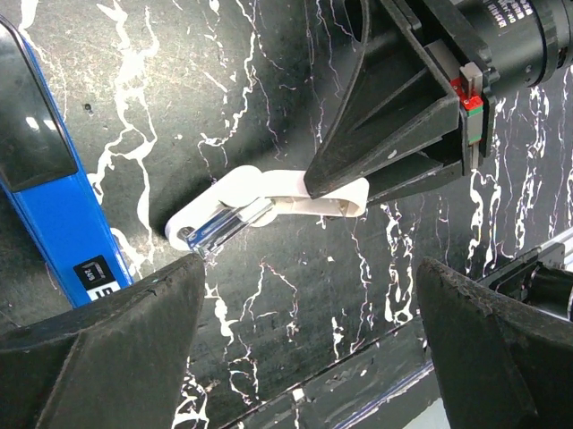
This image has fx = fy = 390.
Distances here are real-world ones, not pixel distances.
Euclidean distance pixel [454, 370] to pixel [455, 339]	9 mm
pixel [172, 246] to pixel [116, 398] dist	159 mm
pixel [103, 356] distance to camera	82 mm
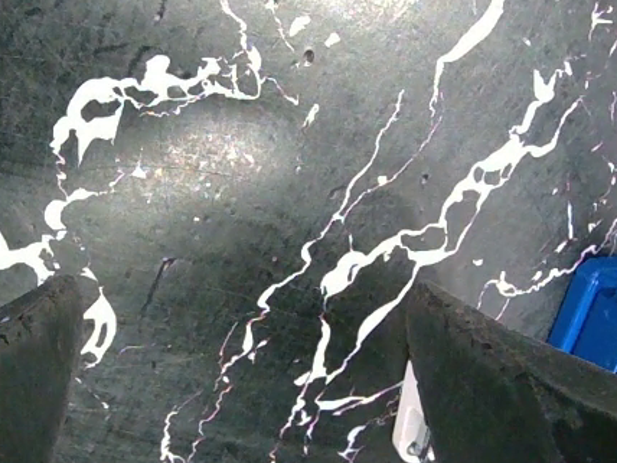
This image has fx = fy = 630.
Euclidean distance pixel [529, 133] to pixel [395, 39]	67 mm
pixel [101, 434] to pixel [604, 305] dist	208 mm
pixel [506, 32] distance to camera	206 mm
